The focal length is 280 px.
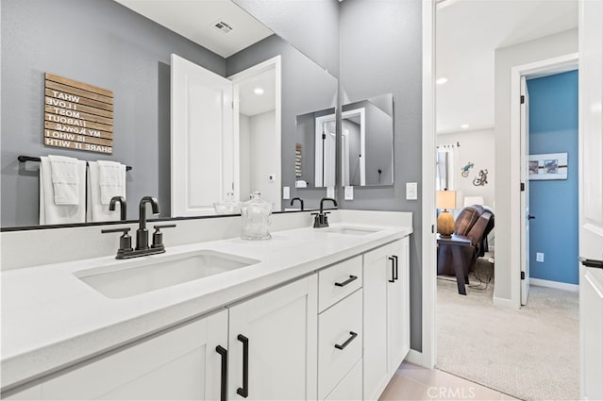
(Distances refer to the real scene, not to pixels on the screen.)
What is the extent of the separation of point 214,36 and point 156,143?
63 cm

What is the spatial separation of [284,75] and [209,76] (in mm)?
623

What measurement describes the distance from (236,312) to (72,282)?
1.29ft

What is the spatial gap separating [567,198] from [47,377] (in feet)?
14.8

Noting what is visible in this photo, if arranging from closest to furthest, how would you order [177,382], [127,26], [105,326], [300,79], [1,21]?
[105,326] → [177,382] → [1,21] → [127,26] → [300,79]

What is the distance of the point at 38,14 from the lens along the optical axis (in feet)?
2.68

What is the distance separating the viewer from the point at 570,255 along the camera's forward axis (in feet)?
10.6

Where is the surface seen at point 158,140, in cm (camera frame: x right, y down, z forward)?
(-56, -23, 107)

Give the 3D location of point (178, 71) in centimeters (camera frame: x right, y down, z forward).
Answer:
(-51, -54, 116)

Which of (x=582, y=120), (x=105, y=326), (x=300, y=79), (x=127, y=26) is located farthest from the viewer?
(x=300, y=79)

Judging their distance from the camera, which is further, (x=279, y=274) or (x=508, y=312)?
(x=508, y=312)

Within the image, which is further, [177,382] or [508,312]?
[508,312]

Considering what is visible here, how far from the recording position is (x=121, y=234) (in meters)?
0.97

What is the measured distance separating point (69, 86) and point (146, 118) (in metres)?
0.24

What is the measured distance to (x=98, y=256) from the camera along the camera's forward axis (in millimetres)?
912

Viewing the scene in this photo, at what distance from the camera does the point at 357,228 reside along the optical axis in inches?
76.6

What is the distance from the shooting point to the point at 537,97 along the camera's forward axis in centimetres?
339

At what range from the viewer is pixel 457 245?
3124mm

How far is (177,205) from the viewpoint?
1159 millimetres

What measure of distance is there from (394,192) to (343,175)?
0.47 meters

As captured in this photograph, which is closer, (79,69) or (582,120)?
(79,69)

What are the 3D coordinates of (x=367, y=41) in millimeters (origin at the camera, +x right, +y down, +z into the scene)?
(510, -1223, 2128)

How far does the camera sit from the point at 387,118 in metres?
2.00
